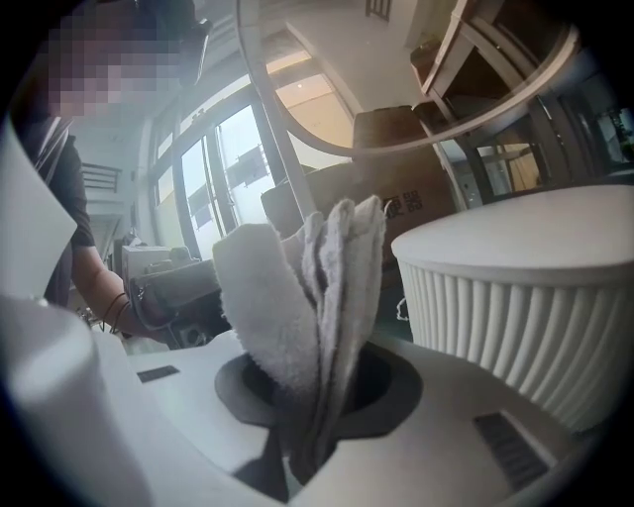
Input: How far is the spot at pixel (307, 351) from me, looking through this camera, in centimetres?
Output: approx. 6.5 cm
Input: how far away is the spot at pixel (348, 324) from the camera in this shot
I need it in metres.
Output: approx. 0.069 m
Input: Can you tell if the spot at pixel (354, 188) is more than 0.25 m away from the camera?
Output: yes
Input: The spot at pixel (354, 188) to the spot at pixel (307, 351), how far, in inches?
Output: approx. 20.6 in
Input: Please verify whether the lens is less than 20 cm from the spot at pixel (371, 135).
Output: no
